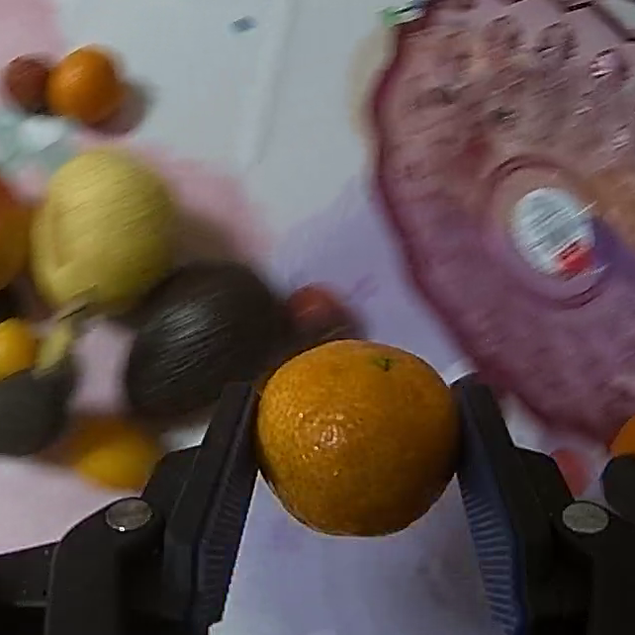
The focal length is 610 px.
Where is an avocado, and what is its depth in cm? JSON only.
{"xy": [211, 326], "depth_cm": 23.4}
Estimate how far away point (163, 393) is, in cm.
23.3
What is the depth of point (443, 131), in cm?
32.8
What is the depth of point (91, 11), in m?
0.33
